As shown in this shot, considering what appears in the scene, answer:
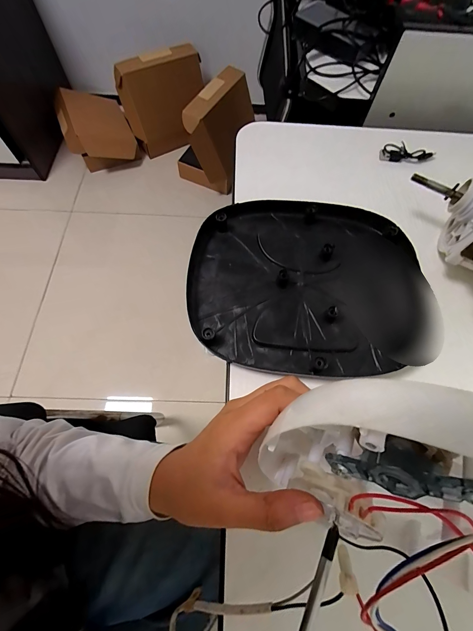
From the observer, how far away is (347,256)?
0.30 m

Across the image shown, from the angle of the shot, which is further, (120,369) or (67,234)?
(120,369)

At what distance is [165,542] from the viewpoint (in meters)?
0.30

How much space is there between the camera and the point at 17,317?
177.3 cm

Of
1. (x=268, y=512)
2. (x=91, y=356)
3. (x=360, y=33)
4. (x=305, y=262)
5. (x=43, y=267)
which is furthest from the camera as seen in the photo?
(x=91, y=356)

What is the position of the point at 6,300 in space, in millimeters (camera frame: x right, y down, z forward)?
(-1395, -88, 1720)

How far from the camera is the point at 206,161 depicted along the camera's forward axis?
1208 millimetres

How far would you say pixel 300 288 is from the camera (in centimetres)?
28.4

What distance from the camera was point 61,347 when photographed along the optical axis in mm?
1744

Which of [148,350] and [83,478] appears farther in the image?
[148,350]

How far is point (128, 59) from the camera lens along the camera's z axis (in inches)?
42.88

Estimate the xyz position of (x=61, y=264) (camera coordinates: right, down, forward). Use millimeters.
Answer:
(-931, -272, 1508)

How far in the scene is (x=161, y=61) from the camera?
1.14m

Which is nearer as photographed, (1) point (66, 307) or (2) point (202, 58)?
(2) point (202, 58)

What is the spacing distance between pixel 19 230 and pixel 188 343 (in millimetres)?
1051

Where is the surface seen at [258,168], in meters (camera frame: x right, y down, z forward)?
(0.028, -0.182, 0.352)

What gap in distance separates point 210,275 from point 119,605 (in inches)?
14.01

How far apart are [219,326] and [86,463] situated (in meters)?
0.16

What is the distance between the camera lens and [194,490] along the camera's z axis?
0.17 meters

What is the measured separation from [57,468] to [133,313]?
61.41 inches

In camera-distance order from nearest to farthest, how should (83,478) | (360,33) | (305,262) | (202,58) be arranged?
(83,478) < (305,262) < (360,33) < (202,58)

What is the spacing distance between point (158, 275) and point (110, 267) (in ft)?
0.84

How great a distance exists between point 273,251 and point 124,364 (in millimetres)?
1743
